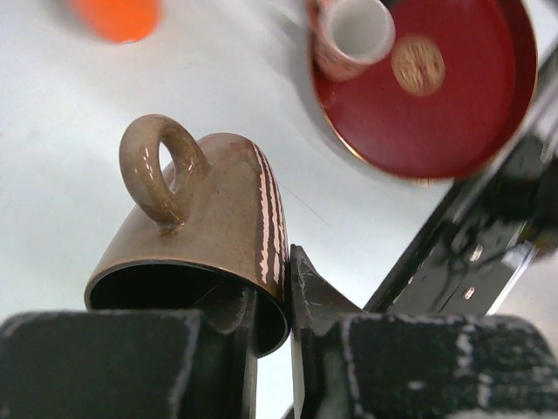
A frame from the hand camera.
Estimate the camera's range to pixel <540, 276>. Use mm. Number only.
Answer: 473
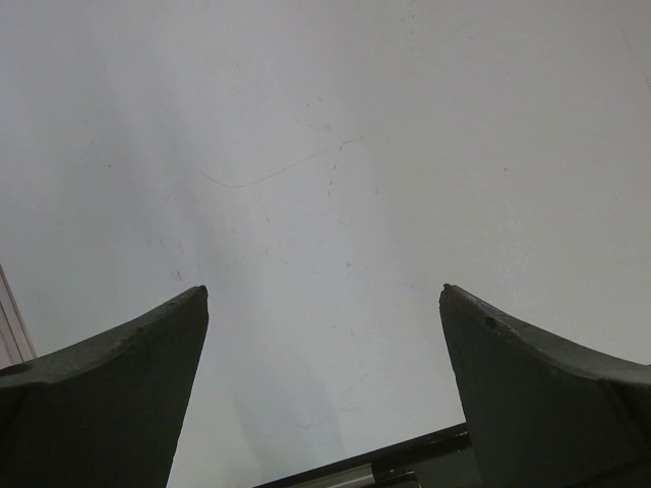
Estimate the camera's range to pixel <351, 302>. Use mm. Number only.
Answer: 401
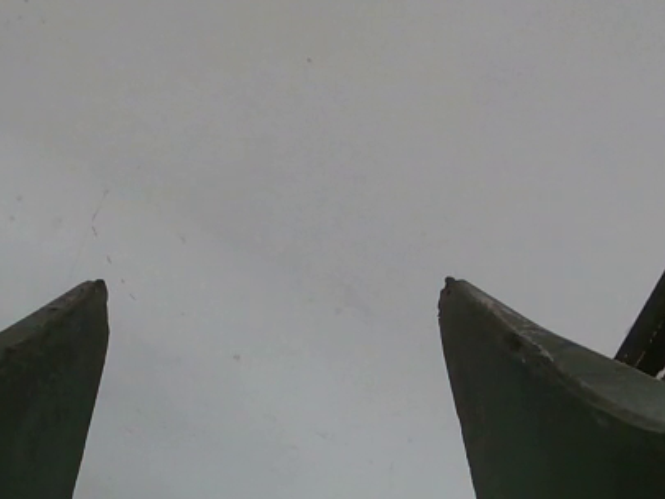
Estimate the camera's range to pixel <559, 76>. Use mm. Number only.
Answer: 366
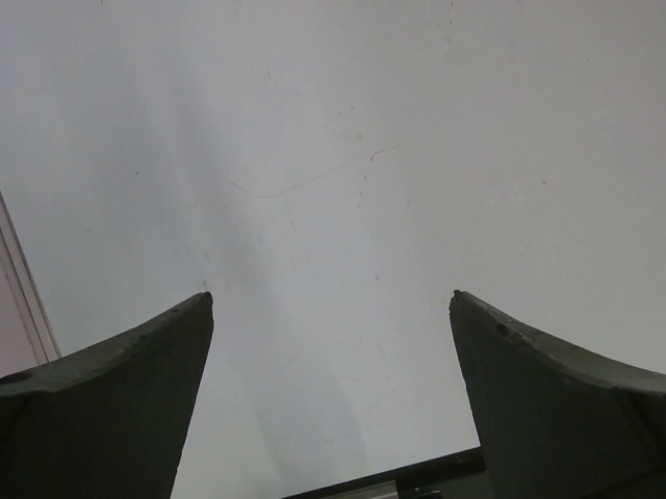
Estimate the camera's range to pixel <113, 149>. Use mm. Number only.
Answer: 399
